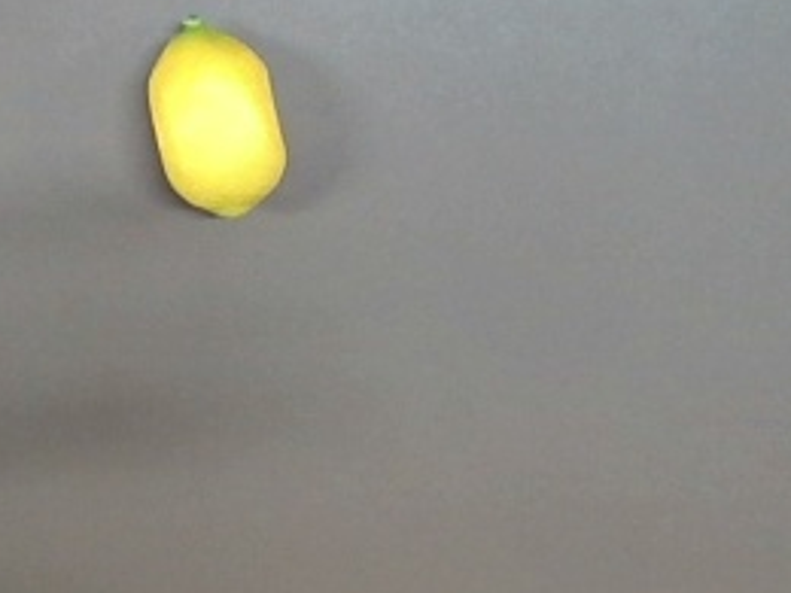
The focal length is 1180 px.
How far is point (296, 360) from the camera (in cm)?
61.1
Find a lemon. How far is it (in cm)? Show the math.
Position in the image: (220, 144)
Endpoints: (191, 17), (236, 215)
Apparent size = √((236 − 191)² + (215 − 17)²) = 203 px
Real size ≈ 9.4 cm
Distance = focal length × real size ÷ apparent size = 1180 × 9.4 ÷ 203 = 54.6 cm
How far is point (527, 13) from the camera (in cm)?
56.8
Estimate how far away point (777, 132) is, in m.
0.583
